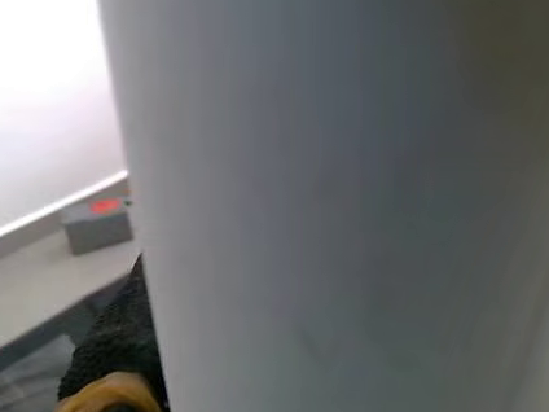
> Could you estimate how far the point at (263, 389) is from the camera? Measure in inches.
roughly 2.3 in
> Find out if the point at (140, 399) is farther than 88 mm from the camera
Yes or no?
no
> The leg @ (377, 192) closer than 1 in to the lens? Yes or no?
no
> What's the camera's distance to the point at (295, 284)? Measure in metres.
roughly 0.052 m
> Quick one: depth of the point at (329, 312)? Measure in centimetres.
roughly 5.2 cm
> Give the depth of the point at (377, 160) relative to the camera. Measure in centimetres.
roughly 4.5 cm
